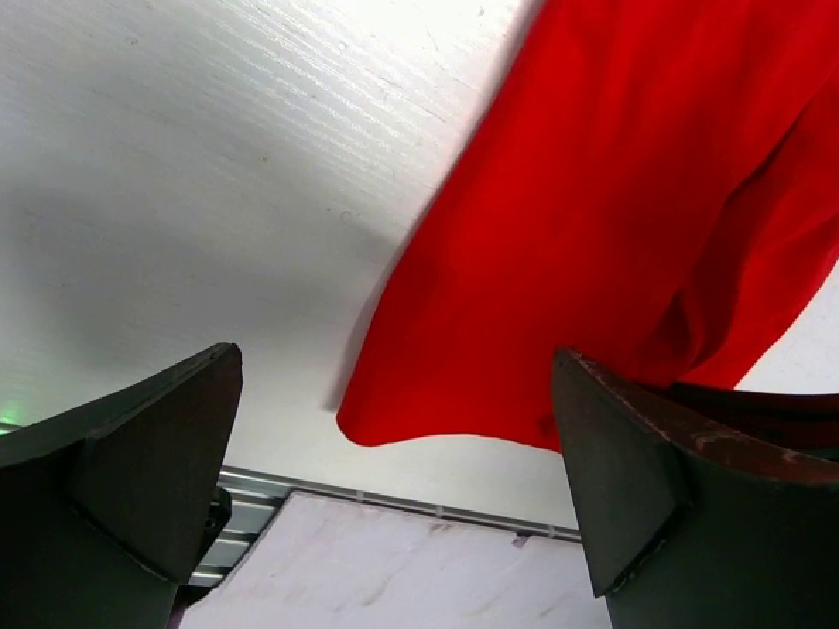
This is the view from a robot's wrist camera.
<question>how much further does the gripper need to advance to be level with the metal rail at column 397, row 502
Report lengths in millimeters.</question>
<answer>22 millimeters.</answer>
